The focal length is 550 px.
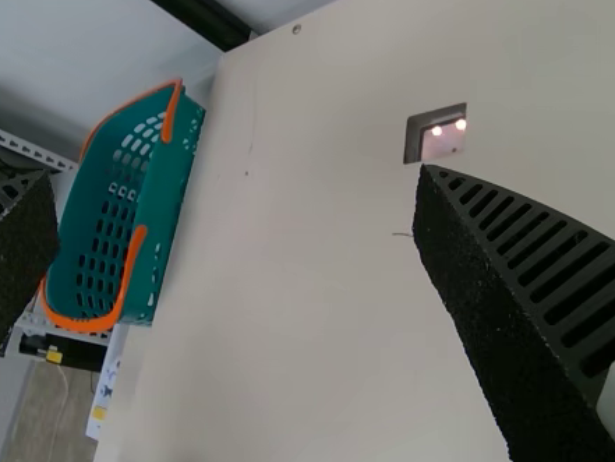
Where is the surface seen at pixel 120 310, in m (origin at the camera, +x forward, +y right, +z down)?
(0.689, -0.238, 0.101)

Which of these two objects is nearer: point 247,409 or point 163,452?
point 247,409

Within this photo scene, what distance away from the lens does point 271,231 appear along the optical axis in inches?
24.34

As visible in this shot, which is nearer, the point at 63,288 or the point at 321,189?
the point at 321,189

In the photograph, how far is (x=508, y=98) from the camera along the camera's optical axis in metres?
0.47

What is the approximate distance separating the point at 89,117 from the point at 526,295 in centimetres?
132.3

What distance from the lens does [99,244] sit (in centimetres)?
91.6

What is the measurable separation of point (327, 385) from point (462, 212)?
432mm

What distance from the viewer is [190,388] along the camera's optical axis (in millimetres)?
626

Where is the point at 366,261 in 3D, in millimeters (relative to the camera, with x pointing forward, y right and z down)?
(515, 53, 28)

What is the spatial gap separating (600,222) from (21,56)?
1052 mm

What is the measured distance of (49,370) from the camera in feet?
8.48

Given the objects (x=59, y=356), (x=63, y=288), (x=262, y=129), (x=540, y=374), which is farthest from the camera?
(x=59, y=356)

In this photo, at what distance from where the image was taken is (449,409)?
0.42 m

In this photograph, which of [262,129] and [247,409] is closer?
[247,409]

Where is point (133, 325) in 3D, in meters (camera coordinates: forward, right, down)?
(0.802, -0.257, 0.139)

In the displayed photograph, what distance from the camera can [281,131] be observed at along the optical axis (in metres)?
0.66

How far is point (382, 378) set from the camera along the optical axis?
18.34 inches

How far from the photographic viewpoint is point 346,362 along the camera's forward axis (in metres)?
0.49

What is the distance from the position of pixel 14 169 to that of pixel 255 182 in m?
0.92

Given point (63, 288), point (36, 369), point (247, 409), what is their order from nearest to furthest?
point (247, 409), point (63, 288), point (36, 369)

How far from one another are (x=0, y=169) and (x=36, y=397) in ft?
5.63

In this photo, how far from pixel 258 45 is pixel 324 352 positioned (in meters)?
0.46
